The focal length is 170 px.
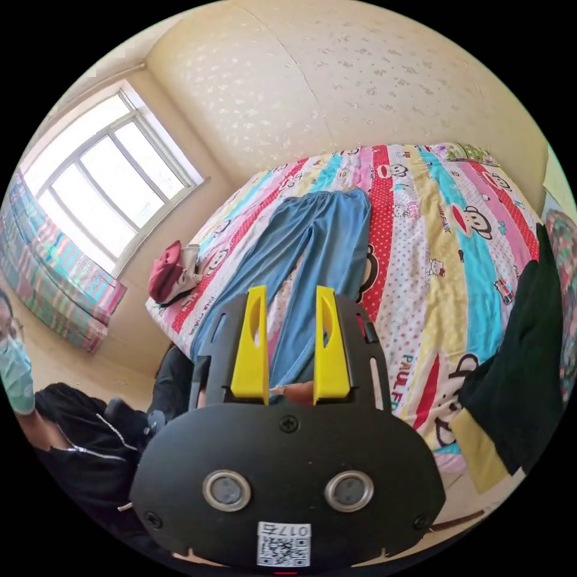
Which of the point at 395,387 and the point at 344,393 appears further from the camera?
the point at 395,387

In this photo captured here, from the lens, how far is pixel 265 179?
1.470 metres

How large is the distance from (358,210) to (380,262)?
0.981 feet

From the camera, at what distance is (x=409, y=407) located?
0.830 ft

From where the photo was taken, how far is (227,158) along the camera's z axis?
1.680m

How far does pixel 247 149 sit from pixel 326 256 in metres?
1.917

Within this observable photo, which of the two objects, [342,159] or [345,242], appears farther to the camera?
[342,159]

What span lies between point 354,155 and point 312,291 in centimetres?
130.8

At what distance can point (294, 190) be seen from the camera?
1000 mm

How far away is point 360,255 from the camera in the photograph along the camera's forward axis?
19.59 inches

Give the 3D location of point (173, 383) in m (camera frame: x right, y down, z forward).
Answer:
(-0.507, 0.389, 0.573)

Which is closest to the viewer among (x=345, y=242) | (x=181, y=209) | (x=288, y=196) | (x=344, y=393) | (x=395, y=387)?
(x=344, y=393)

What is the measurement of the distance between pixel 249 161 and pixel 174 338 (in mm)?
2065

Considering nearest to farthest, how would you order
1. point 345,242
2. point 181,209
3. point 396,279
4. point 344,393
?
point 344,393 < point 396,279 < point 345,242 < point 181,209

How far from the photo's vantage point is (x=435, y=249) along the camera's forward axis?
39.7 cm

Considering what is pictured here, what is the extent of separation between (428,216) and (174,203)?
90.53 inches

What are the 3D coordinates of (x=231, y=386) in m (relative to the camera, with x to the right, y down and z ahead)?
(-0.023, 0.037, 0.060)

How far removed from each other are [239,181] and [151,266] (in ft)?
5.176

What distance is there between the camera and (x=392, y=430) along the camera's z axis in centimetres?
4.0

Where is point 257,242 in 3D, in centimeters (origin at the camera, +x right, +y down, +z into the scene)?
(-14.7, -24.3, 75.4)

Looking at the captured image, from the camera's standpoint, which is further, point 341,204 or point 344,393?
point 341,204

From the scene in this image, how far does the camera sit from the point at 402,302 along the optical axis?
0.374 metres

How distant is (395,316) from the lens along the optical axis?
14.42 inches
